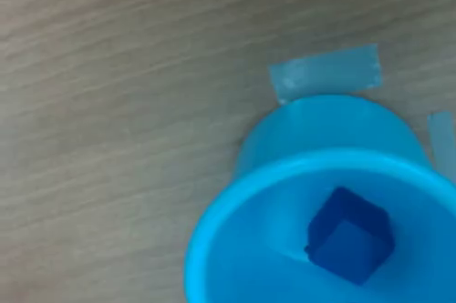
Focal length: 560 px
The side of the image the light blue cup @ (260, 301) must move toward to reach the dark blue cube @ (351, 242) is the right.
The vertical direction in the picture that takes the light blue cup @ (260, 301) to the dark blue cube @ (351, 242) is up.
